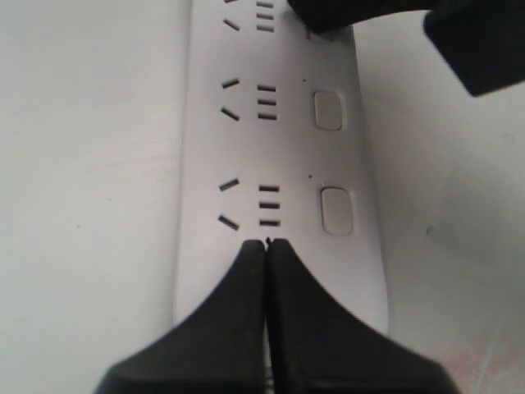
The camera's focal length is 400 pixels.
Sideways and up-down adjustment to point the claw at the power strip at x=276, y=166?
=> right: 0.4 cm; up: 2.5 cm
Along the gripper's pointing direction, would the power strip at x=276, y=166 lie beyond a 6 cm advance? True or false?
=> false
